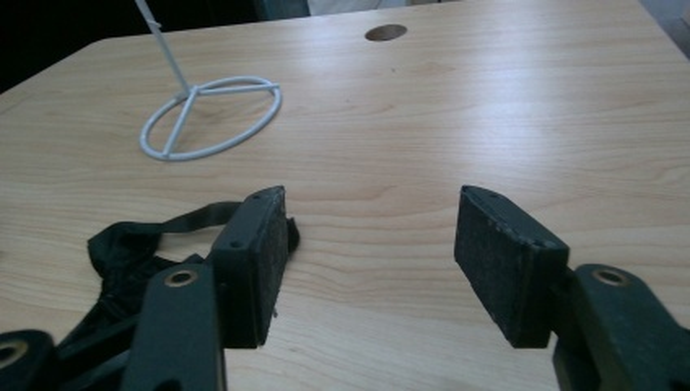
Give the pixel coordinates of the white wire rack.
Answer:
[205, 114]

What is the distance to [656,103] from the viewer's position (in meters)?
0.237

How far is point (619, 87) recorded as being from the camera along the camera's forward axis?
25.7 centimetres

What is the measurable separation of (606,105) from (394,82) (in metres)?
0.162

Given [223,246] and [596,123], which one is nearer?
[223,246]

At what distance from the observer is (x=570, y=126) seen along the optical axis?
9.29 inches

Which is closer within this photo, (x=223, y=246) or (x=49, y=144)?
(x=223, y=246)

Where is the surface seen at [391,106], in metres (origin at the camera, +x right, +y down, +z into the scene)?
(0.039, -0.073, 0.293)

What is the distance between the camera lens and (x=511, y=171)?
21.6 centimetres

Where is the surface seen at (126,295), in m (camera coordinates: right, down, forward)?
(-0.114, 0.053, 0.184)

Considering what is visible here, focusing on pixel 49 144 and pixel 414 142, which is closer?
pixel 414 142

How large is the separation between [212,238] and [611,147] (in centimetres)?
25.3

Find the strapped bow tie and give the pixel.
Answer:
(135, 245)

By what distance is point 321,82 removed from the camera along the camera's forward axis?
13.70 inches

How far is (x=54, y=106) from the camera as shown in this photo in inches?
17.18

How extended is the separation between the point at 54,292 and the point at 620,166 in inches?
13.58

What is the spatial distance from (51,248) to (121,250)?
0.262 ft

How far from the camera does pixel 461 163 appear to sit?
23.0cm

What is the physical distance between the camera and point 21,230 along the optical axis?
265mm
